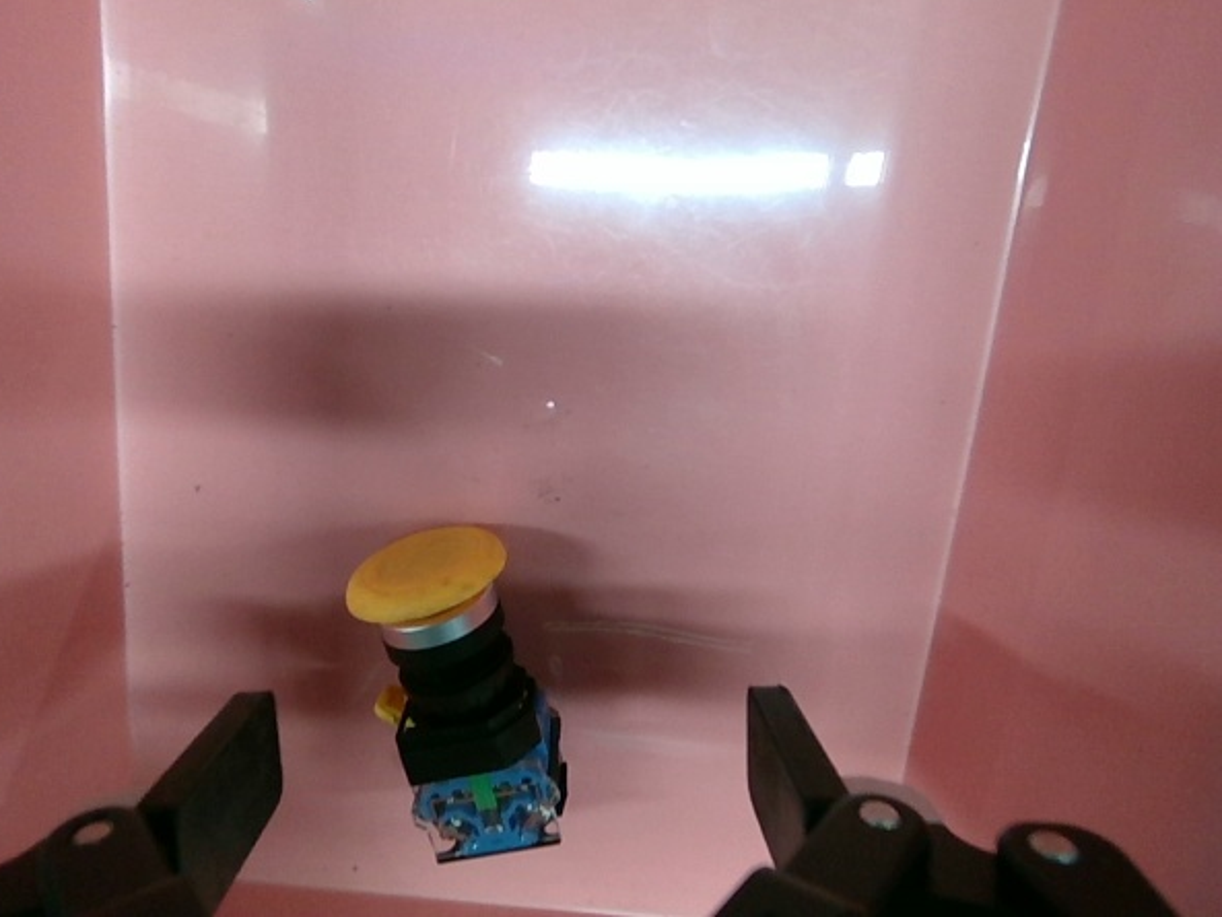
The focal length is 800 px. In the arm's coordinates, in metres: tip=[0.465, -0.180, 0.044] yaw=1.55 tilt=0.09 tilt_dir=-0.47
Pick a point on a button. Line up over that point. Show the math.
Button: pixel (456, 697)
Going straight down, the gripper lands at: (532, 610)
Error right in the image ≈ -0.017 m
Error up in the image ≈ -0.010 m
Image right, in the arm's axes = (cos(yaw), sin(yaw)) = (cos(1.55), sin(1.55)) = (0.021, 1.000)
Image up, in the arm's axes = (-sin(yaw), cos(yaw)) = (-1.000, 0.021)
Move = error right · image right + error up · image up = -0.017 · (0.021, 1.000) + (-0.010) · (-1.000, 0.021) = (0.010, -0.017) m
Goal = tip + move = (0.465, -0.180) + (0.010, -0.017) = (0.475, -0.197) m
Distance to move = √(0.010² + (-0.017)²) = 0.01972 m
Lined up to begin with (within 0.02 m)? 0.01972 < 0.02, so yes
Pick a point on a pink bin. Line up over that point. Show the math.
Pink bin: pixel (7, 341)
Going straight down, the gripper lands at: (532, 610)
Error right in the image ≈ -0.110 m
Error up in the image ≈ 0.077 m
Image right, in the arm's axes = (cos(yaw), sin(yaw)) = (cos(1.55), sin(1.55)) = (0.021, 1.000)
Image up, in the arm's axes = (-sin(yaw), cos(yaw)) = (-1.000, 0.021)
Move = error right · image right + error up · image up = -0.110 · (0.021, 1.000) + 0.077 · (-1.000, 0.021) = (-0.079, -0.108) m
Goal = tip + move = (0.465, -0.180) + (-0.079, -0.108) = (0.386, -0.288) m
Distance to move = √((-0.079)² + (-0.108)²) = 0.134 m
Lined up to begin with (within 0.02 m)? 0.134 ≥ 0.02, so no
